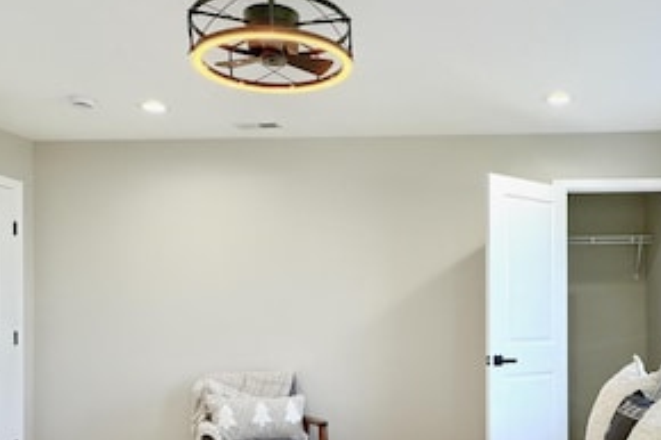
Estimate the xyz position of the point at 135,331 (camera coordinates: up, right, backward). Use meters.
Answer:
(-0.84, -1.36, -5.05)

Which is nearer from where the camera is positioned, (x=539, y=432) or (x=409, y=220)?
(x=539, y=432)

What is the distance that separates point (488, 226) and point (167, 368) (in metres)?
2.56

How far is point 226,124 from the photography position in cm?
473

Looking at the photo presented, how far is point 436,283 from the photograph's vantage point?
14.9ft

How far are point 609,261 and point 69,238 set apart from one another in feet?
13.3

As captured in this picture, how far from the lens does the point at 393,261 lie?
465 cm

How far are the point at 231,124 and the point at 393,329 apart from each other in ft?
5.75

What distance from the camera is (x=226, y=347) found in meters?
4.85

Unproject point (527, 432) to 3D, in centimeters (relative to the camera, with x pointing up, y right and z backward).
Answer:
(-135, 125, -390)

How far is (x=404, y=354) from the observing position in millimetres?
4543

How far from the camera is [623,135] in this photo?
14.4 ft

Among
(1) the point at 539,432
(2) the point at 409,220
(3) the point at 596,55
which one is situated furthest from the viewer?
(2) the point at 409,220

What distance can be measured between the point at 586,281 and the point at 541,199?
3.63 ft

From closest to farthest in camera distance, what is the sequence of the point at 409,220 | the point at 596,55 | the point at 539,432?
1. the point at 596,55
2. the point at 539,432
3. the point at 409,220

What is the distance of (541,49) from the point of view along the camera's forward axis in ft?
10.3

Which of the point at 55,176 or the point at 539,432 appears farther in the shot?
the point at 55,176

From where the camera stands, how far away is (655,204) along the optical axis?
477 cm

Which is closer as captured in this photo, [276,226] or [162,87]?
[162,87]

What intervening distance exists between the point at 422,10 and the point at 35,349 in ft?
12.8

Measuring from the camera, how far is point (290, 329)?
477 centimetres

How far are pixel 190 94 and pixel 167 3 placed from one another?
117 centimetres

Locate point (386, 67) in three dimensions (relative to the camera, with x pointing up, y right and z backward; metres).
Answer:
(0.76, 0.31, -3.50)
